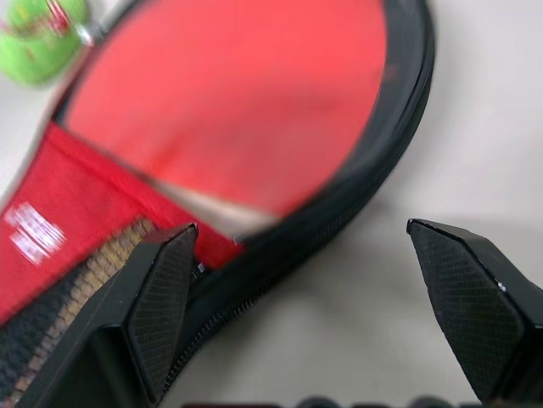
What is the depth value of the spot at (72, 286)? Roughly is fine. Approximately 14cm.
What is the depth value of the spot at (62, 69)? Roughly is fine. Approximately 21cm.
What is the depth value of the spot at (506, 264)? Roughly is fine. Approximately 7cm.
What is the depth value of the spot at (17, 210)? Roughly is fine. Approximately 16cm.
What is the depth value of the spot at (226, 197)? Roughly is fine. Approximately 13cm.
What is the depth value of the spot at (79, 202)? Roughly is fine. Approximately 15cm.
